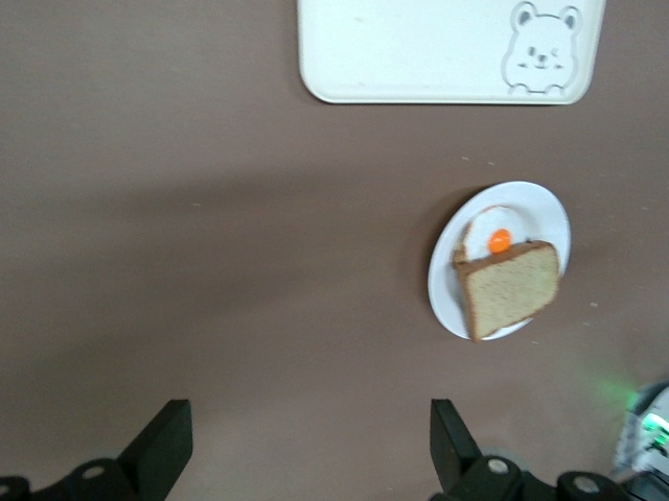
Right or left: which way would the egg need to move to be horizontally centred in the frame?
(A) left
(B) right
(A)
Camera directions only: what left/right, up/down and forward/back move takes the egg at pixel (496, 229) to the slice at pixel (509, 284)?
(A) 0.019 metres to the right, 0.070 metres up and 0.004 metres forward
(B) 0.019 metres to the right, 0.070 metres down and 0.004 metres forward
(B)
